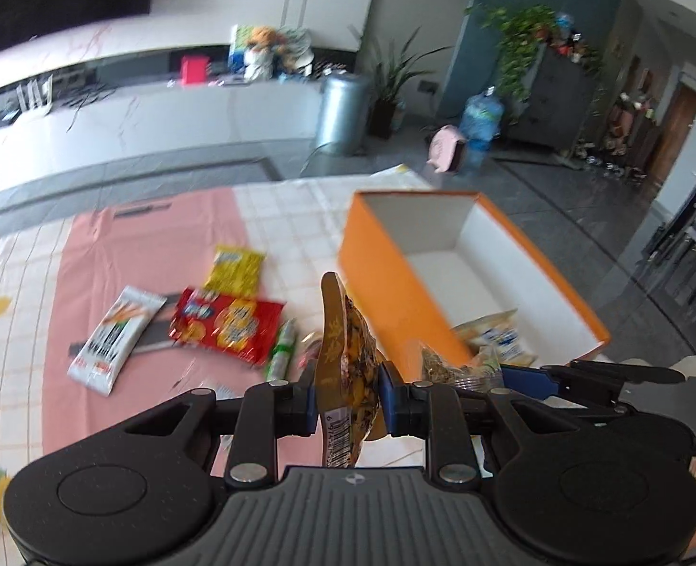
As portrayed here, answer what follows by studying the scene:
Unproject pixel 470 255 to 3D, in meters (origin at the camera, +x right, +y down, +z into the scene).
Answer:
(0.198, -0.046, 0.557)

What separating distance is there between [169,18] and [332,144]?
112.9 cm

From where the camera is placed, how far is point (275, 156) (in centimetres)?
164.8

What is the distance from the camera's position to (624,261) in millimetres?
1744

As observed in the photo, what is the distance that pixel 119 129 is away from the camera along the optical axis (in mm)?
1320

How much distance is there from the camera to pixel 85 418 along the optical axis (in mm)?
272

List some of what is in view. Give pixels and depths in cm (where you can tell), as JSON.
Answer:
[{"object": "gold snack packet", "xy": [348, 357]}, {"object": "red bag", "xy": [224, 323], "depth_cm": 36.8}, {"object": "white packet", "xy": [115, 338], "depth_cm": 33.8}, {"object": "yellow packet", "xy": [236, 268], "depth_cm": 44.7}, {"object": "orange box", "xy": [382, 270], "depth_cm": 39.1}, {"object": "green stick", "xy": [282, 352], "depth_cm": 36.1}]

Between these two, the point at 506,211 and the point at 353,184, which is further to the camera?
the point at 506,211

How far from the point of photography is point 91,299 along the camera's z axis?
377mm

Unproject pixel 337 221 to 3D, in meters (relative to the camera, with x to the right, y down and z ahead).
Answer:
(-0.018, -0.101, 0.586)

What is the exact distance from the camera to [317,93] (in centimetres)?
171.0

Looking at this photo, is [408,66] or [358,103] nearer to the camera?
[358,103]

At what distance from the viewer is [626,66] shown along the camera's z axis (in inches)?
114.80

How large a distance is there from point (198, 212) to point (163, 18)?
1533mm

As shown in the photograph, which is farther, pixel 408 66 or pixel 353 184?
pixel 408 66

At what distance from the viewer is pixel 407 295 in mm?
348

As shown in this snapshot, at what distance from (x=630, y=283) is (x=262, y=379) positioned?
6.853 feet

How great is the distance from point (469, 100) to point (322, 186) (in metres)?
2.44
